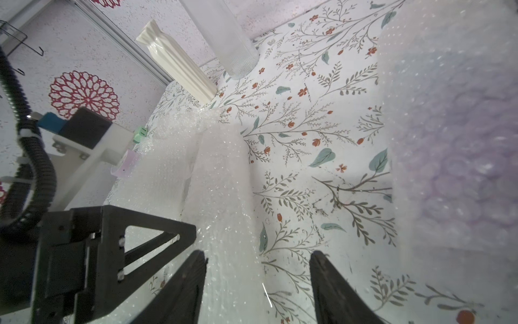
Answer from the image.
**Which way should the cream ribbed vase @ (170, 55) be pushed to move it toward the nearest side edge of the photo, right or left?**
left

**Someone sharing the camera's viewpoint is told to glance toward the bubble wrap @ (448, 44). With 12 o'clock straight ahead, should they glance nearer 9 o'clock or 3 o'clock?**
3 o'clock

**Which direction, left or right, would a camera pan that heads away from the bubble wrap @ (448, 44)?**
left

